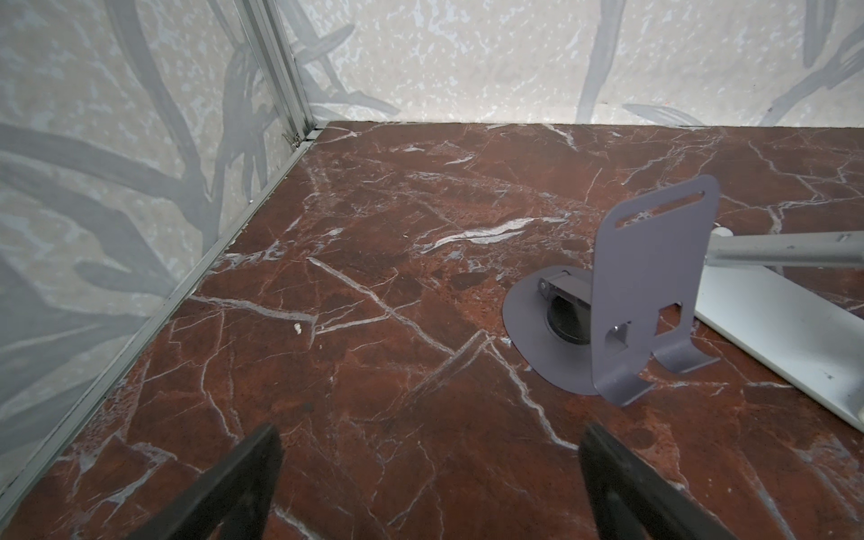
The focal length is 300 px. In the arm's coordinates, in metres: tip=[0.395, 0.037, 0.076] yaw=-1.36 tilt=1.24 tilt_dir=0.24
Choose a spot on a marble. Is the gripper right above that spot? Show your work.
Marble: pixel (337, 334)
Spot straight below the gripper: (439, 491)
Gap right in the image ~ -0.064 m
Gap up in the image ~ 0.082 m
Image right, in the arm's axes = (cos(yaw), sin(yaw)) = (cos(-1.36), sin(-1.36)) = (0.209, -0.978)
Image up, in the arm's axes = (-sin(yaw), cos(yaw)) = (0.978, 0.209)
Move = gap right * image right + gap up * image up = -0.064 * (0.209, -0.978) + 0.082 * (0.978, 0.209) = (0.067, 0.080) m
New position = tip + move = (0.395, 0.037) + (0.067, 0.080) = (0.462, 0.117) m
Distance to move = sqrt(0.067**2 + 0.080**2) = 0.104 m
Lined up (within 0.02 m)? 0.104 >= 0.02, so no
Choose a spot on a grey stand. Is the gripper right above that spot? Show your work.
Grey stand: pixel (568, 325)
Spot straight below the gripper: (439, 491)
Gap right in the image ~ 0.083 m
Gap up in the image ~ 0.076 m
Image right, in the arm's axes = (cos(yaw), sin(yaw)) = (cos(-1.36), sin(-1.36)) = (0.209, -0.978)
Image up, in the arm's axes = (-sin(yaw), cos(yaw)) = (0.978, 0.209)
Move = gap right * image right + gap up * image up = 0.083 * (0.209, -0.978) + 0.076 * (0.978, 0.209) = (0.092, -0.065) m
New position = tip + move = (0.395, 0.037) + (0.092, -0.065) = (0.487, -0.028) m
Distance to move = sqrt(0.092**2 + (-0.065)**2) = 0.113 m
Lined up (within 0.02 m)? 0.113 >= 0.02, so no
